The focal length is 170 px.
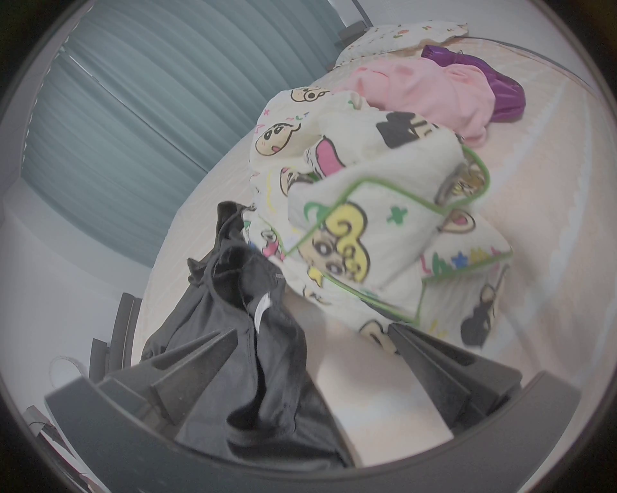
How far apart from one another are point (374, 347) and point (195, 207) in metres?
0.78

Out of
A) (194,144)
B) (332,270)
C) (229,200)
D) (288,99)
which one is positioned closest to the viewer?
(332,270)

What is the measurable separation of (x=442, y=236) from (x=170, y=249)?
0.83 m

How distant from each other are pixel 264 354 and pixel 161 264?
0.76 m

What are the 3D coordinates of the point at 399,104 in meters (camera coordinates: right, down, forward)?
(0.056, -0.087, 0.074)

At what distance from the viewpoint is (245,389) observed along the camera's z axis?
110mm

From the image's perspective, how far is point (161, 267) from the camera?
566 millimetres

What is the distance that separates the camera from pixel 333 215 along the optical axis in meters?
0.07

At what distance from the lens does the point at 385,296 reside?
7.6cm

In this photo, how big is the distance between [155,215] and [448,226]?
2131 mm

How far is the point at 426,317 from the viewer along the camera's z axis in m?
0.07

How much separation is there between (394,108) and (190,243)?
51.4 cm

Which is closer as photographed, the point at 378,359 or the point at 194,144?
the point at 378,359

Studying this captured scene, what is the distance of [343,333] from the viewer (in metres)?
0.10

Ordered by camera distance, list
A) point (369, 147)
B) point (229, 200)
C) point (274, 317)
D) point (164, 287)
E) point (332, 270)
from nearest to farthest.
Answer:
point (369, 147) → point (332, 270) → point (274, 317) → point (229, 200) → point (164, 287)

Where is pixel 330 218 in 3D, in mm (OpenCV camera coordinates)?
(9, -11, 66)

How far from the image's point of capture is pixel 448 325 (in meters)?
0.06

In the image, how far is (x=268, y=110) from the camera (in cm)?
14.9

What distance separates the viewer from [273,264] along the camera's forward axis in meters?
0.13

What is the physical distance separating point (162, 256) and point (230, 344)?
2.945ft

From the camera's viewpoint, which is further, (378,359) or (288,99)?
(288,99)

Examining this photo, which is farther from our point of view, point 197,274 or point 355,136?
point 197,274

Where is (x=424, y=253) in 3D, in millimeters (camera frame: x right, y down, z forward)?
(59, 3, 73)
